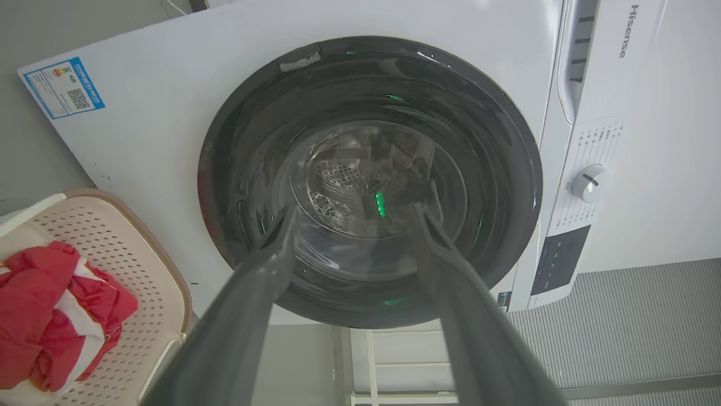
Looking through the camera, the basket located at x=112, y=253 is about 437 mm away.
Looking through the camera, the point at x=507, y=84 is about 345 mm away.
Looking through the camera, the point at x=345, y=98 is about 338 mm away.
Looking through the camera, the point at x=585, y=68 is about 338 mm away.
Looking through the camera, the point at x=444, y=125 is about 356 mm away.
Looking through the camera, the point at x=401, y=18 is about 303 mm away.
